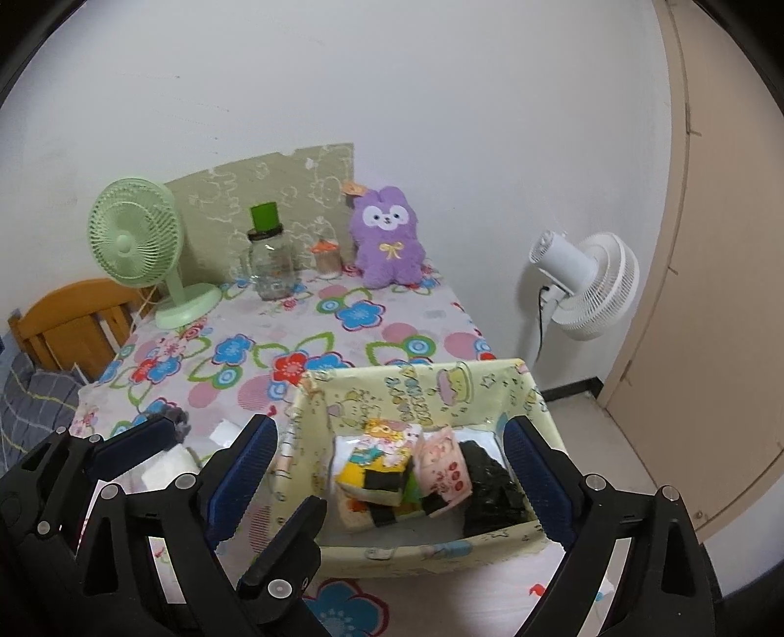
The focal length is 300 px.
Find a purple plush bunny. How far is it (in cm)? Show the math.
Location: (390, 255)
Opposite edges: (356, 243), (415, 232)
Apparent size = √((415 − 356)² + (243 − 232)²) = 60 px
Real size ≈ 11.9 cm
Depth = focal length × real size / apparent size = 300 × 11.9 / 60 = 59.5 cm
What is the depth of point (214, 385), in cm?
37.2
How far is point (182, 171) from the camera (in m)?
0.483
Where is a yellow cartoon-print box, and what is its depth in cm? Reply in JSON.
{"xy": [477, 394], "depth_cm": 26.0}
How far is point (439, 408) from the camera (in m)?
0.267
